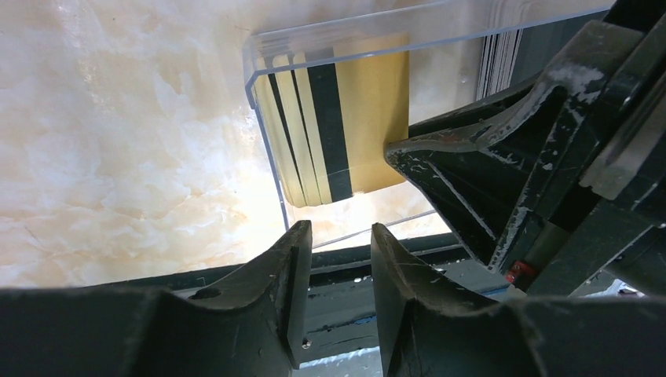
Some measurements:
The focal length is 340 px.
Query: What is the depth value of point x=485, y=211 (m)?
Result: 0.138 m.
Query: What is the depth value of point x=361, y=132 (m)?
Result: 0.175 m.
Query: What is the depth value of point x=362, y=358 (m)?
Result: 0.379 m.
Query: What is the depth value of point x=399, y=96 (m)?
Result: 0.167 m.
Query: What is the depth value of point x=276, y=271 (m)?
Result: 0.089 m.
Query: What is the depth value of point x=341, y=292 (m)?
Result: 0.308 m.
